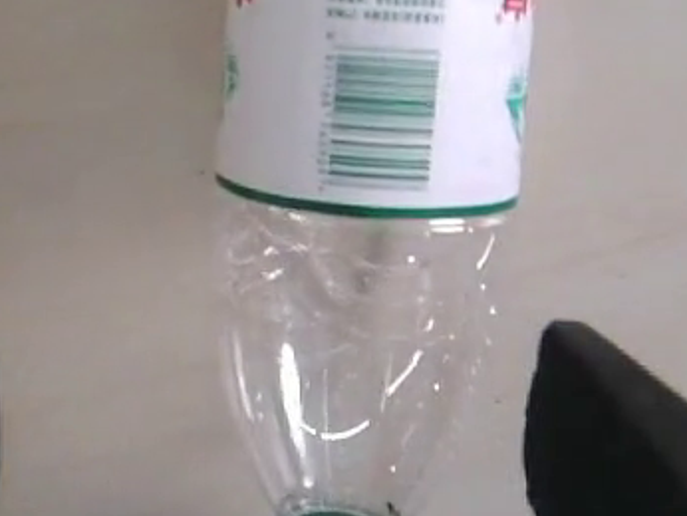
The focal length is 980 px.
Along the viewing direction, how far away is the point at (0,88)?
I'd say 25 centimetres.
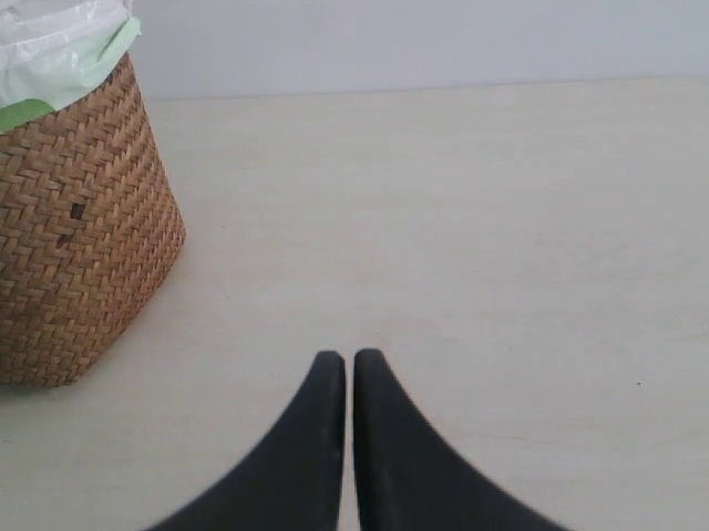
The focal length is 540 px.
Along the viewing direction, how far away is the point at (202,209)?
I'd say 48 centimetres.
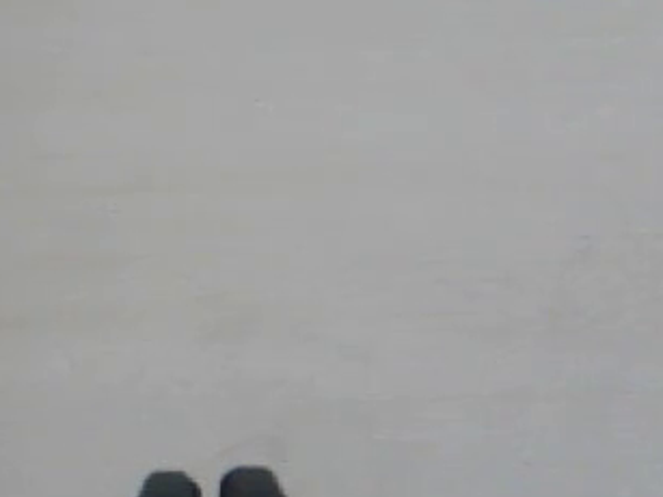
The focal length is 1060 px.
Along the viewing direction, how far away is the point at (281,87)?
I'd say 54 centimetres.
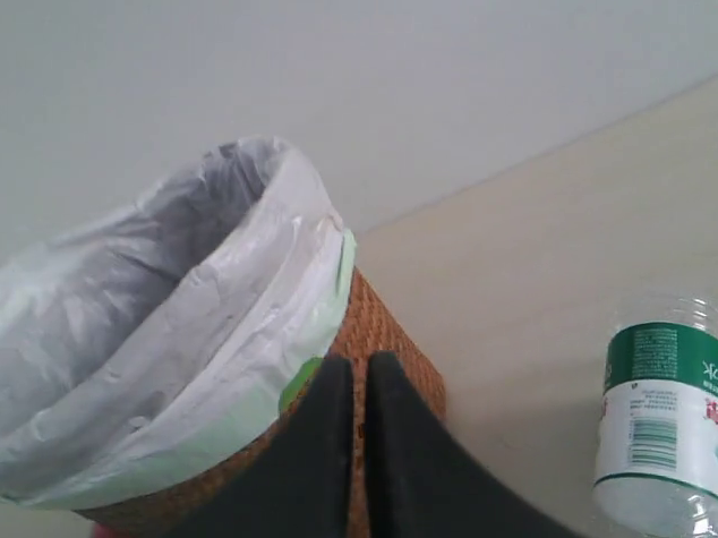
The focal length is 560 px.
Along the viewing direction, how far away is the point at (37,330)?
I'd say 40 centimetres.
